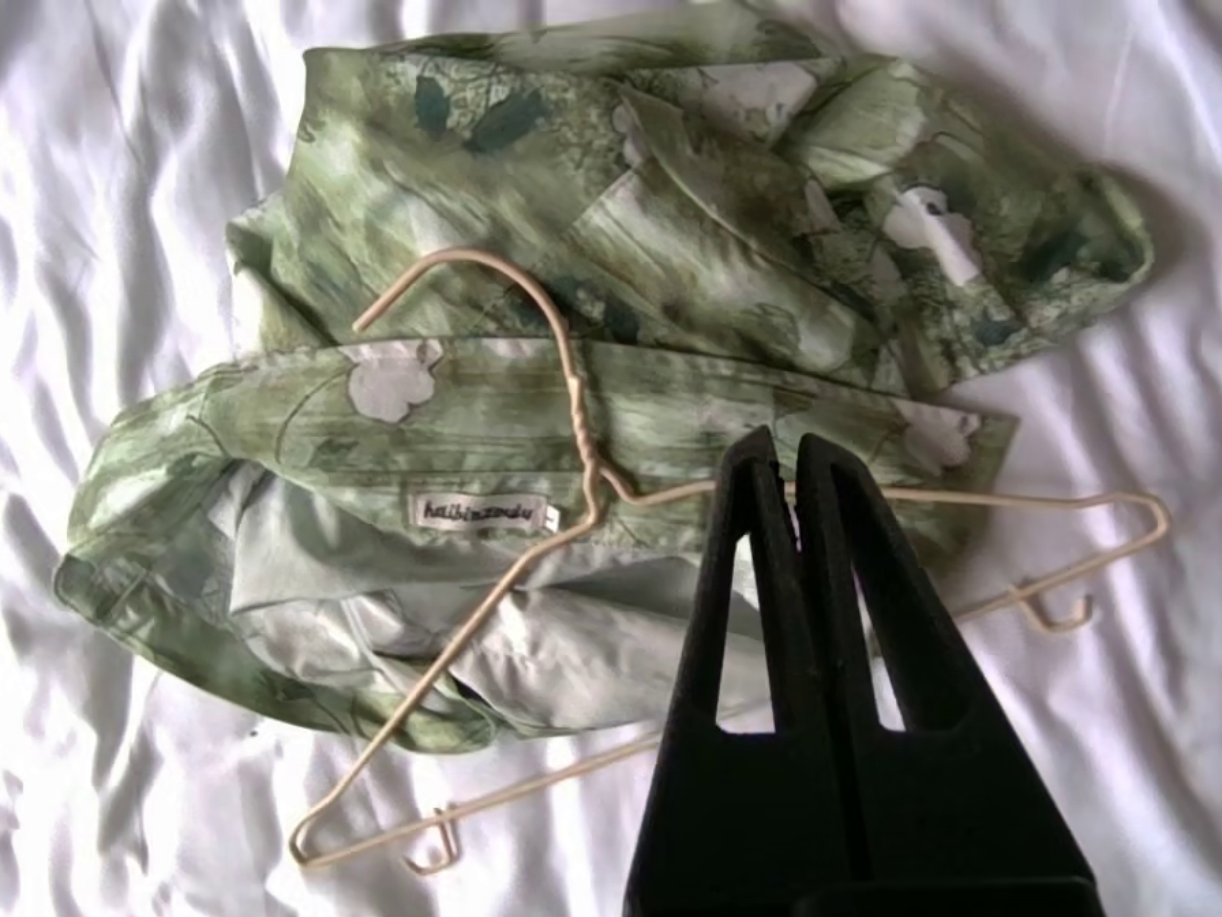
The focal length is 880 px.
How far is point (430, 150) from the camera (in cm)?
30.1
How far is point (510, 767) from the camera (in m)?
0.390
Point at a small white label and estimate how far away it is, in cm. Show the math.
Position in the image: (445, 509)
Edges: (412, 510), (556, 514)
Size in the image = sqrt((556 - 412)**2 + (514 - 510)**2) = 144 px
Real size ~ 5.3 cm
Distance = focal length * real size / size in the image = 880 * 5.3 / 144 = 32.4 cm
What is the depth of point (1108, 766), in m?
0.374
